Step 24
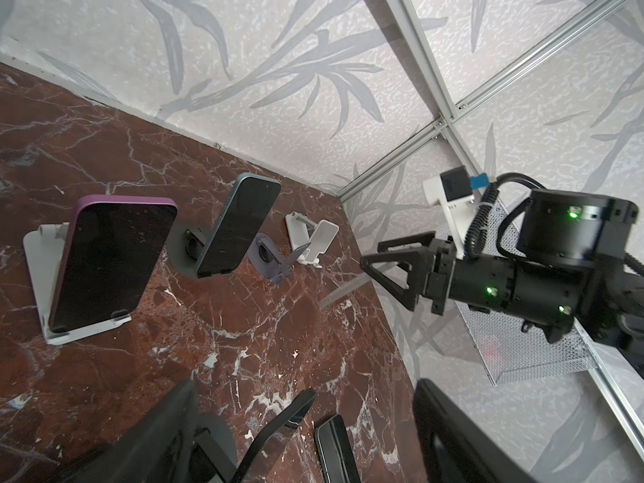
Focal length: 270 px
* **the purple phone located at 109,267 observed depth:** 22 cm
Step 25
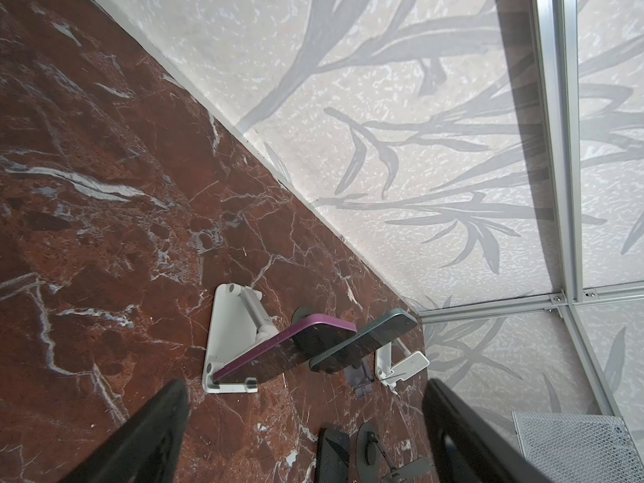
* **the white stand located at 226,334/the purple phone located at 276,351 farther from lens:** the white stand
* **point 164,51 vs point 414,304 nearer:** point 164,51
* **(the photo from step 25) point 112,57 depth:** 29 cm
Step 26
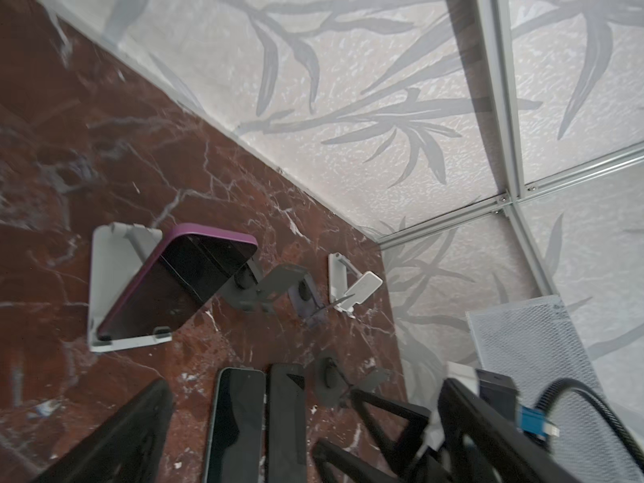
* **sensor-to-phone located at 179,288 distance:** 21 cm
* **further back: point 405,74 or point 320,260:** point 320,260
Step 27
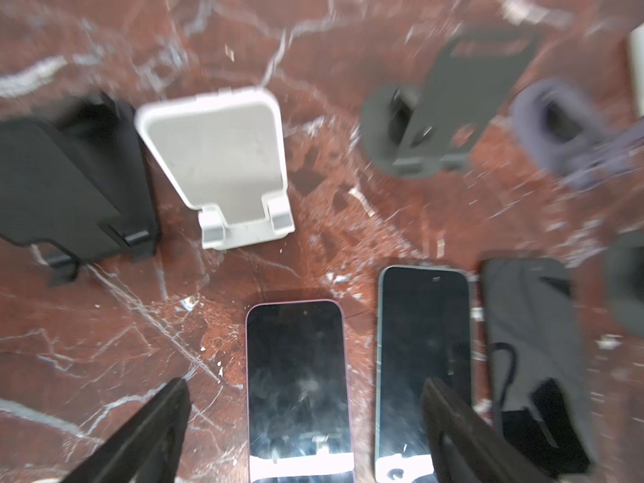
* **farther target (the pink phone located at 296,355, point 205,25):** point 205,25
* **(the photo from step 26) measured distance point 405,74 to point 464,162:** 29 cm
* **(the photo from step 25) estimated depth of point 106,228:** 24 cm
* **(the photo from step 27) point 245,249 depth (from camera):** 21 cm
